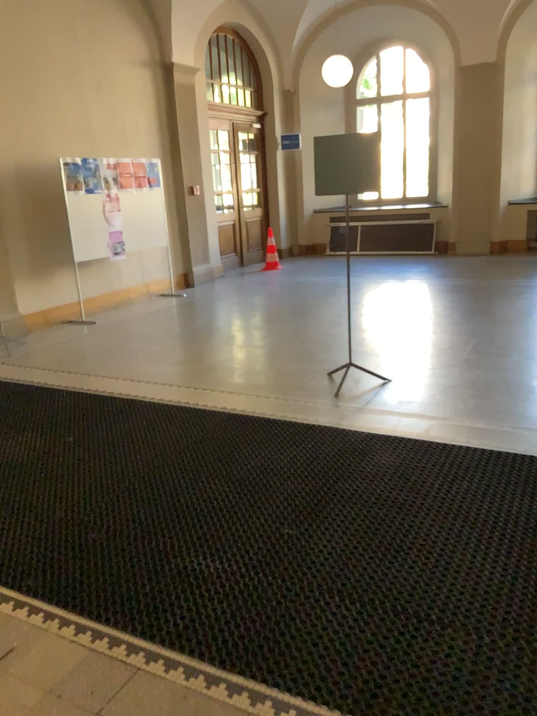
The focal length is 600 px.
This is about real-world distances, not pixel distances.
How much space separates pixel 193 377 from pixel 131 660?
3.03m

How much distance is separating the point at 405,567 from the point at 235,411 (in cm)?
200

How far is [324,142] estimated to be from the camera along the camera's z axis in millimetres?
4230

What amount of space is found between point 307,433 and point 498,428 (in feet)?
3.80

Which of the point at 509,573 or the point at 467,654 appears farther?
the point at 509,573

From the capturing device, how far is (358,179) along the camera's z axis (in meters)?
4.20

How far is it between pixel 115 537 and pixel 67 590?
0.38m

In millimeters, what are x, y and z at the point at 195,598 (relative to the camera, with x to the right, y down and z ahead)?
(-273, 946, 2285)

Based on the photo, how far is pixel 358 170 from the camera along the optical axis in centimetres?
418

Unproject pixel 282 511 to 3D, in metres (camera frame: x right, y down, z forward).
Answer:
(0.07, 0.77, 2.86)

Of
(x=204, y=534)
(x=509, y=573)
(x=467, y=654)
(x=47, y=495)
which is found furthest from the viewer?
(x=47, y=495)

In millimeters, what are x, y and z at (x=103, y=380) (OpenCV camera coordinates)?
(-1359, 251, 4973)

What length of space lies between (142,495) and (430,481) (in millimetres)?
1476

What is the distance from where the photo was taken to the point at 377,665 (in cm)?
193

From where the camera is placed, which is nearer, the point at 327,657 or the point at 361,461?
the point at 327,657

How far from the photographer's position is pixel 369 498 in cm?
293

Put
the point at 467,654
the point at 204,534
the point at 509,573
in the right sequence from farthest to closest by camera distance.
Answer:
the point at 204,534 → the point at 509,573 → the point at 467,654

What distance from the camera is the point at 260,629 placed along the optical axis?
2.11 metres

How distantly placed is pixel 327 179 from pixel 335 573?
112 inches

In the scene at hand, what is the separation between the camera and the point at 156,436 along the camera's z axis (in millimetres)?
3826

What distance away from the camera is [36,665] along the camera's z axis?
2.01 m

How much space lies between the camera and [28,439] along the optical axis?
3900 millimetres
